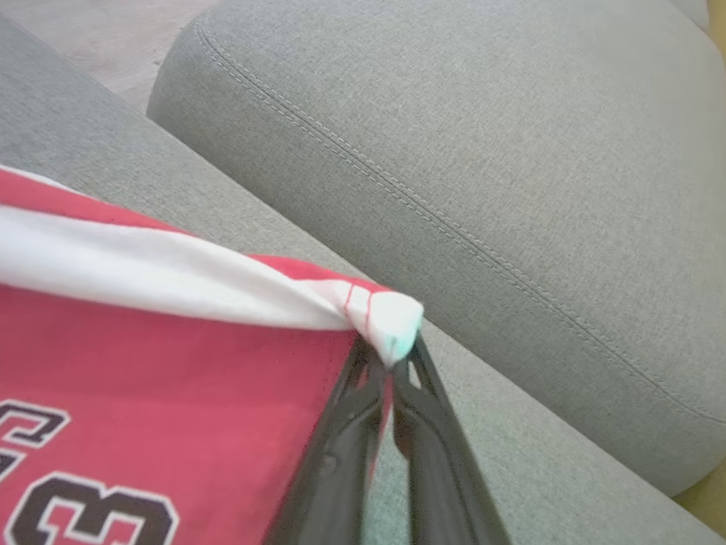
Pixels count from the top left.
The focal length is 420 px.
**Question:** depth of the grey back cushion near [517, 133]
(a) 0.168 meters
(b) 0.344 meters
**Answer:** b

**Question:** What's the distance from my viewpoint to the surface at [595, 481]?
(a) 0.196 meters
(b) 0.048 meters
(c) 0.097 meters
(d) 0.395 meters
**Answer:** a

**Question:** Give the depth of the surface at [312, 208] relative to the camera.
(a) 2.312 meters
(b) 0.606 meters
(c) 0.311 meters
(d) 1.184 meters
**Answer:** c

**Question:** Which is at a greater distance from the camera, the surface at [569, 400] or the surface at [685, 271]?
(a) the surface at [685, 271]
(b) the surface at [569, 400]
**Answer:** a

**Question:** What's the as-the-crow-flies distance from the surface at [689, 363] to the grey back cushion near [517, 133]?
(a) 0.218 meters
(b) 0.310 meters
**Answer:** a

